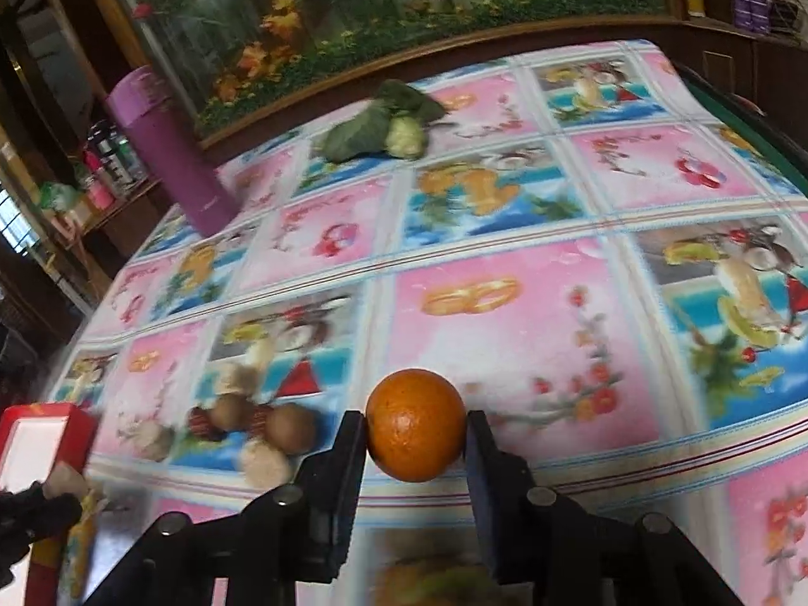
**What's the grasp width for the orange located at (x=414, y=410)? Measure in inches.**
To fit around the orange located at (x=414, y=410), the fingers should spread 1.1 inches.

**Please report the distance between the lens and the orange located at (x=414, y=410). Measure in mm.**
The estimated depth of the orange located at (x=414, y=410) from the camera is 107 millimeters.

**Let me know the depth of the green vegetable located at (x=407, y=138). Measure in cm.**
The green vegetable located at (x=407, y=138) has a depth from the camera of 33.2 centimeters.

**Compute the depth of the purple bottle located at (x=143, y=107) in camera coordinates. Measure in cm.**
Measured from the camera, the purple bottle located at (x=143, y=107) is 28.3 centimeters away.

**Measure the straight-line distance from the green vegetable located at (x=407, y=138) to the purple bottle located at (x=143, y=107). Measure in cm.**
The segment joining the green vegetable located at (x=407, y=138) and the purple bottle located at (x=143, y=107) has a length of 28.2 centimeters.

